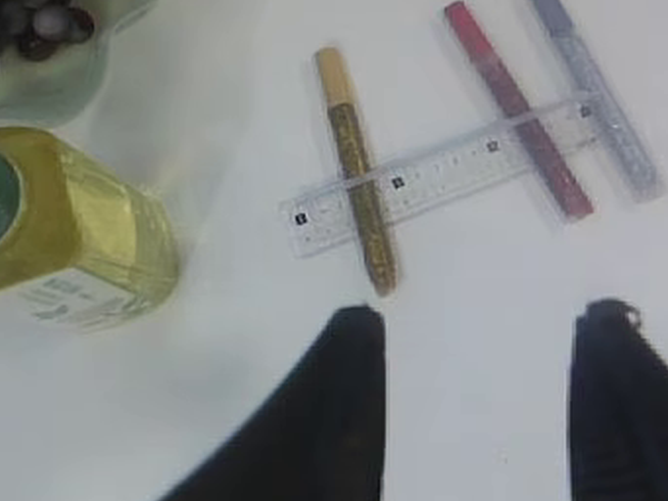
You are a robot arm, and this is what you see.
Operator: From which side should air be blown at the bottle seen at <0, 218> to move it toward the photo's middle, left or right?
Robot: Left
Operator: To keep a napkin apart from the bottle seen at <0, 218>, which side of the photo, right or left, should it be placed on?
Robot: Right
